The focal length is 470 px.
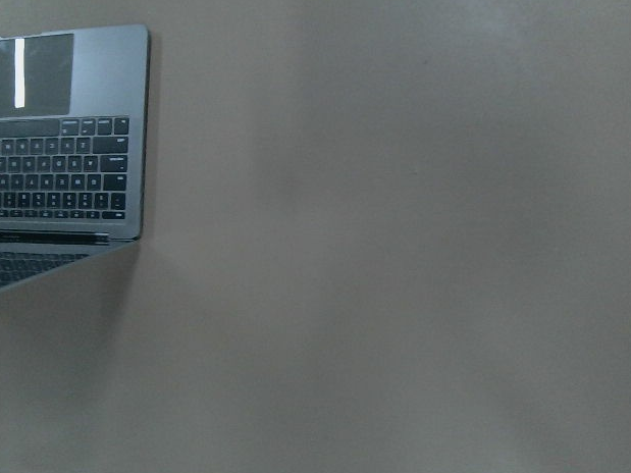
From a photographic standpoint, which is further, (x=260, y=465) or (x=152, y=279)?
(x=152, y=279)

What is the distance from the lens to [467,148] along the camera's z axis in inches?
15.34

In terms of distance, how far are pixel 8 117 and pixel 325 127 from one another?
1.148ft

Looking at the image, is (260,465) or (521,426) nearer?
(521,426)

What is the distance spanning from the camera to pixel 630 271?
0.36 m

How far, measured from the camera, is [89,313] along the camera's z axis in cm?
48.3

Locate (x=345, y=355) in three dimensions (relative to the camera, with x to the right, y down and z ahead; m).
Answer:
(0.026, 0.104, 0.413)

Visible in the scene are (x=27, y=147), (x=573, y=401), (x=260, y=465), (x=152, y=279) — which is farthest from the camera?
(x=27, y=147)

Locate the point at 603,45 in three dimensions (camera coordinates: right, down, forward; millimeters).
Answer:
(226, -150, 364)

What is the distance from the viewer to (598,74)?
0.36 m

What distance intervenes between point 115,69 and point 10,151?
0.15 meters

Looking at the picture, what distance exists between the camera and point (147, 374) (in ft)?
1.52

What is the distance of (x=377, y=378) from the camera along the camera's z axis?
0.41 metres

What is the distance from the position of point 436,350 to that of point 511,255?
0.324 feet

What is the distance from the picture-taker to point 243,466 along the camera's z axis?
43.5cm

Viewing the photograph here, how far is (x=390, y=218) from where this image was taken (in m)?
0.41

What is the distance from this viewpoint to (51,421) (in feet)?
1.61

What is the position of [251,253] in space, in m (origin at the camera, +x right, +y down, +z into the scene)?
(-0.060, 0.016, 0.438)

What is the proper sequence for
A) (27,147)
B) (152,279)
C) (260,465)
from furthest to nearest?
(27,147) → (152,279) → (260,465)

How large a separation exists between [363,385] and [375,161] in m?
0.20

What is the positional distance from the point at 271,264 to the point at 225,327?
0.07 metres

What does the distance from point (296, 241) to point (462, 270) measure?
14.6 cm
